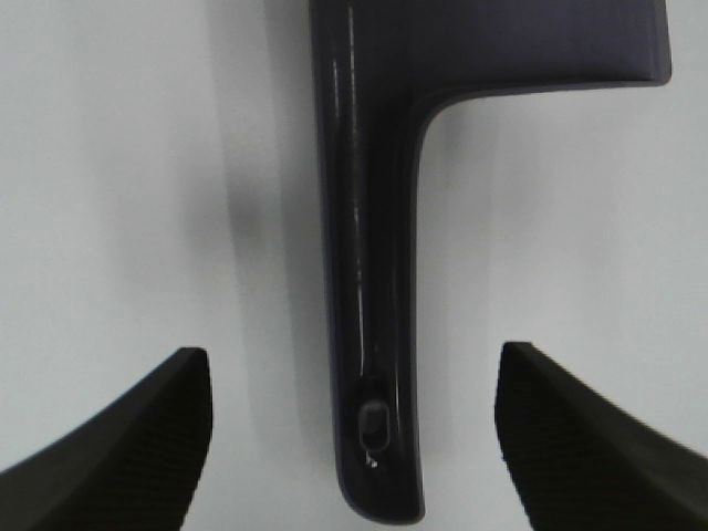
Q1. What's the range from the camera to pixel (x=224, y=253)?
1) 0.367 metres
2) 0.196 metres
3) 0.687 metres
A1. 2) 0.196 metres

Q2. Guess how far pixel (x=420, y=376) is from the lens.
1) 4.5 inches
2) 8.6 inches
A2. 2) 8.6 inches

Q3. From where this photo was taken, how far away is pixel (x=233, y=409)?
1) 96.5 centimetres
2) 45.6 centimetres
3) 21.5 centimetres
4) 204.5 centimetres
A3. 3) 21.5 centimetres

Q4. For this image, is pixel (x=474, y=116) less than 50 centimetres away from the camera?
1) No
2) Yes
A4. 2) Yes

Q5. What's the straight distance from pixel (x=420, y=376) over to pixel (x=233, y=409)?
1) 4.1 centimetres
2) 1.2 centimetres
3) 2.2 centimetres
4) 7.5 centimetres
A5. 4) 7.5 centimetres

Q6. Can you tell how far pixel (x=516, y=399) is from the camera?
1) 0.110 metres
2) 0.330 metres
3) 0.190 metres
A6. 1) 0.110 metres

